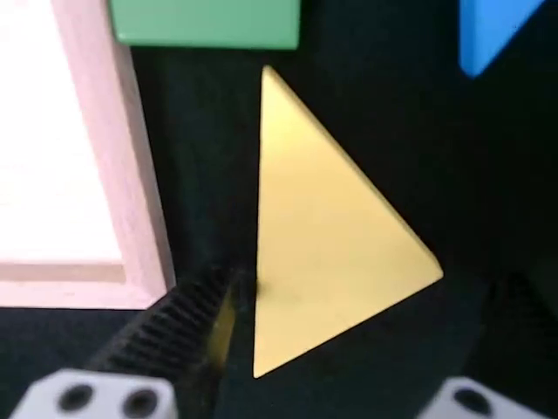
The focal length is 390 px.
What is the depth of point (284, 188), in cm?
10.0
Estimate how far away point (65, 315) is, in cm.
12.7
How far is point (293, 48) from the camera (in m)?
0.078
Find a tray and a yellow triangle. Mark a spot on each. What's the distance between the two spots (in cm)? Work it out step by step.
Tray: at (131, 175), depth ≈ 9.6 cm
Yellow triangle: at (323, 236), depth ≈ 10.8 cm
Gap in the image plane ≈ 5.1 cm
Depth gap = 10.8 - 9.6 = 1.2 cm
Total distance = √(gap in the image plane² + depth gap²) = √(5.1² + 1.2²) = 5.2 cm
